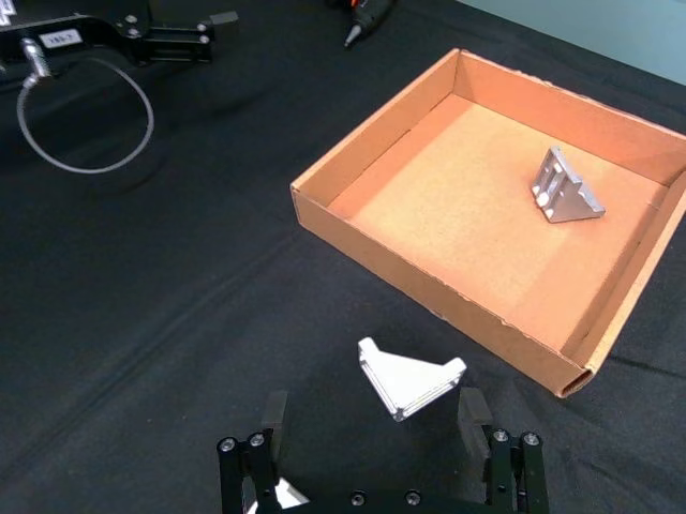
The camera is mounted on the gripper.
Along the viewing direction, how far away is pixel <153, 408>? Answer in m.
0.237
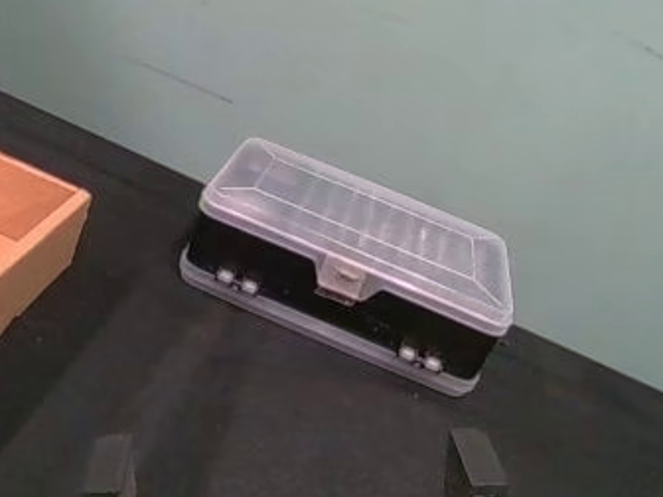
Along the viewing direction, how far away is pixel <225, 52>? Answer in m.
0.720
